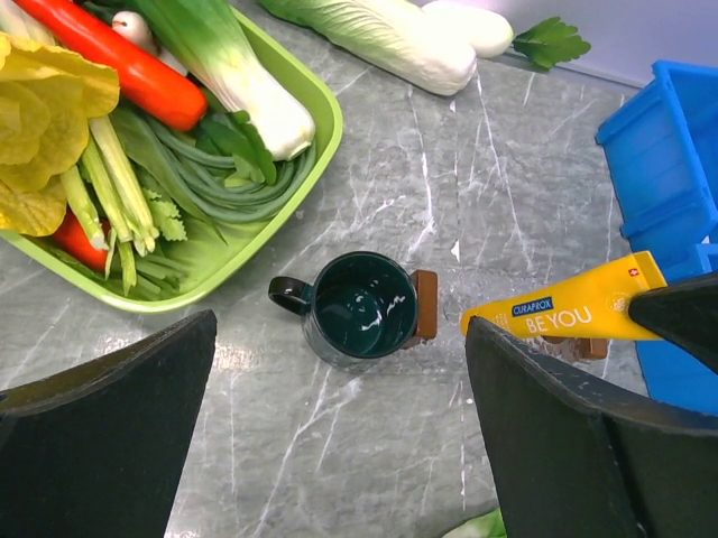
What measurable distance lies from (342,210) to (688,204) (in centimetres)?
37.4

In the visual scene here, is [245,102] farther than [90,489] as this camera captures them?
Yes

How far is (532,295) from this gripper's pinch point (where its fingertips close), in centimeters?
16.2

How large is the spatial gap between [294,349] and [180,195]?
172 millimetres

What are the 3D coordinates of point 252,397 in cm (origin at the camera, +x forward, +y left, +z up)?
(39.5, 9.4, -11.3)

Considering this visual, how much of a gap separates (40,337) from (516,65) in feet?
2.11

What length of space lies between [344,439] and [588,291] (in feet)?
0.86

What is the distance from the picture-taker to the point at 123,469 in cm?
9.2

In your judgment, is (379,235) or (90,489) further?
(379,235)

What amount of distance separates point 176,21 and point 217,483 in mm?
388

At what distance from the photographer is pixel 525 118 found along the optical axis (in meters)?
0.58

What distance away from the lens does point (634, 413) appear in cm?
6.9

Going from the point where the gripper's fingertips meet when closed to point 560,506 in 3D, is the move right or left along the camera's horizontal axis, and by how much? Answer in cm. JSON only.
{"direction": "right", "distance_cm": 4.3}

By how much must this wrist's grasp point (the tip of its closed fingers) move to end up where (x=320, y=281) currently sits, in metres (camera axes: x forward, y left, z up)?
(0.202, 0.024, 0.010)

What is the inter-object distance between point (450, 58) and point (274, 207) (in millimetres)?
273

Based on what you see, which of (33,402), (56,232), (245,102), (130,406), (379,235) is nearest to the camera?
(33,402)

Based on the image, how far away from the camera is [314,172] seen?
1.269 ft

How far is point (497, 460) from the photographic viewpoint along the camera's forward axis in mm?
115

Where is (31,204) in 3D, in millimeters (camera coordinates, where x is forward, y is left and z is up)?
(333, 249, 52)

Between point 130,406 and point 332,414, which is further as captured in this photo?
point 332,414

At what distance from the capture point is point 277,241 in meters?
0.44

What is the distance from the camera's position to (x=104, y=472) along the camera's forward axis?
0.09 meters

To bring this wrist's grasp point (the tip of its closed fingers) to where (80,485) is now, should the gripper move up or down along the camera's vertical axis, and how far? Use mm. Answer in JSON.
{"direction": "down", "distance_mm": 21}

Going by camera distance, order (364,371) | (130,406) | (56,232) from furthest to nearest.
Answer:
(364,371) → (56,232) → (130,406)

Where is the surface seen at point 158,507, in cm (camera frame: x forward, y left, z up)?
(10.8, 5.0, -5.9)

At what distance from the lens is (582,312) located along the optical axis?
0.23 meters

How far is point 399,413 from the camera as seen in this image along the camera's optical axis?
42.2 cm
